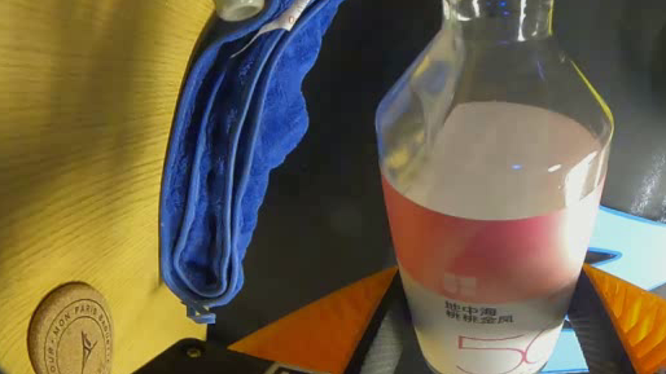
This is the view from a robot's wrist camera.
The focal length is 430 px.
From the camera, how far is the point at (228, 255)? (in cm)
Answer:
Approximately 26.6 cm
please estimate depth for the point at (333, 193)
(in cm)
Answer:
Approximately 47.5 cm
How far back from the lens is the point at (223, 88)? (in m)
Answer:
Approximately 0.240 m
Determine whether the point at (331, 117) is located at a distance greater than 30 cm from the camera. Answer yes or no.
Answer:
Yes
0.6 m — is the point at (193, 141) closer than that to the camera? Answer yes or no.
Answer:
Yes
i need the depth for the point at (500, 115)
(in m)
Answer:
Approximately 0.074 m
